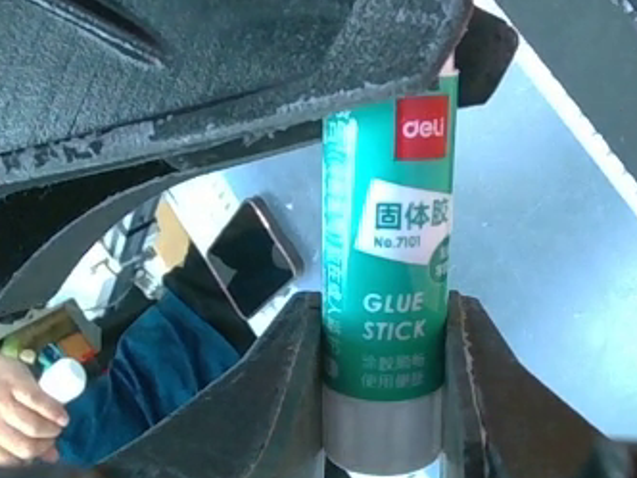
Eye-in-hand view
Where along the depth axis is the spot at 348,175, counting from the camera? 11.4 centimeters
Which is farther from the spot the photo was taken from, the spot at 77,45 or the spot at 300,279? The spot at 300,279
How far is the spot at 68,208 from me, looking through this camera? 15.7 centimeters
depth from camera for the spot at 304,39 9.8 centimeters
